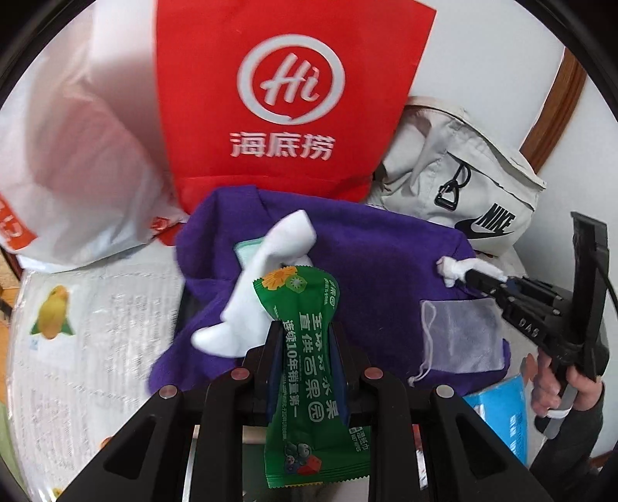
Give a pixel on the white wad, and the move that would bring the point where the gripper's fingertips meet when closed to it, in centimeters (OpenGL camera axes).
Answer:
[452,268], offset (15.9, 3.5, -9.1)

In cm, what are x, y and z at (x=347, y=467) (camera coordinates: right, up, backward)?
(1.9, -9.1, -7.9)

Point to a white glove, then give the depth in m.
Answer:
(250,310), 0.144 m

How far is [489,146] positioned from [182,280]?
0.380 m

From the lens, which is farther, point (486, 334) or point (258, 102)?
point (486, 334)

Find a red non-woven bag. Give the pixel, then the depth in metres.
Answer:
(286, 96), 0.158 metres

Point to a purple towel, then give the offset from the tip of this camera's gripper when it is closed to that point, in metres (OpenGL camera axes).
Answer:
(370,263), offset (0.073, 0.041, -0.126)

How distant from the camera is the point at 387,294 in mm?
239

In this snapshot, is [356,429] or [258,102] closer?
[356,429]

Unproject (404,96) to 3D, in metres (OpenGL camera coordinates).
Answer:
(0.095, 0.164, -0.168)

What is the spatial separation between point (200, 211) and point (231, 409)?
0.189m

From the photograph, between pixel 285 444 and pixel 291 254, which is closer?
pixel 285 444

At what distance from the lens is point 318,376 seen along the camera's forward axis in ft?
0.340

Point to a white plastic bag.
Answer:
[77,162]

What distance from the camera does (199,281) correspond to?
0.172 metres

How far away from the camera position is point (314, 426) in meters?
0.090

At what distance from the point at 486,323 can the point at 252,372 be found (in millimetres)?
262

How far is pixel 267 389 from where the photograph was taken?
0.241 ft

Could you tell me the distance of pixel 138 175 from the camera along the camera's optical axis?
17.6 cm

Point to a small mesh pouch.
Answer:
(459,336)

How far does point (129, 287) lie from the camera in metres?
0.188

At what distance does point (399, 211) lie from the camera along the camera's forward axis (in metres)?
0.294

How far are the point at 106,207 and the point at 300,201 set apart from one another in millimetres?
195
